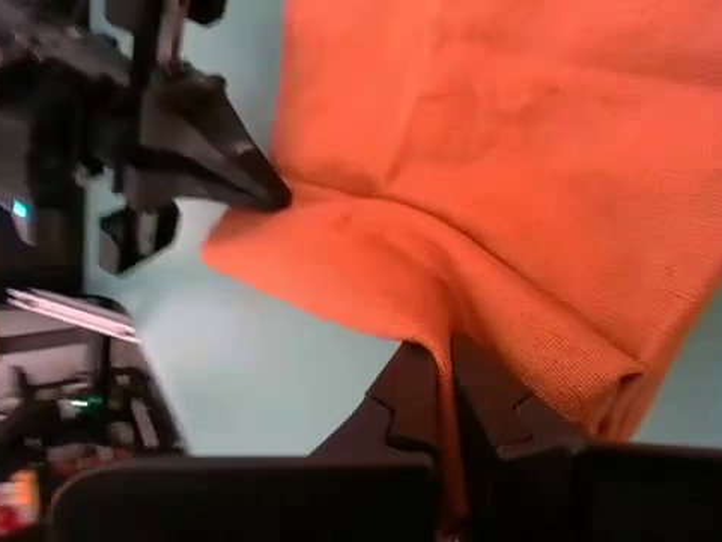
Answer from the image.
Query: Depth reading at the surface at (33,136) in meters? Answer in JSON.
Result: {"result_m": 0.232}
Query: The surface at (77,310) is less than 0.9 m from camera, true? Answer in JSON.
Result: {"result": true}
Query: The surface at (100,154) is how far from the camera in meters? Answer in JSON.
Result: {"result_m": 0.263}
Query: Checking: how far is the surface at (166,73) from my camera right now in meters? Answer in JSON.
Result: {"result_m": 0.251}
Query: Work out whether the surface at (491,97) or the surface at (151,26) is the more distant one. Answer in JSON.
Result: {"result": "surface at (151,26)"}
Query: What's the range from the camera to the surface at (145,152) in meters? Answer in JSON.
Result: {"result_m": 0.262}
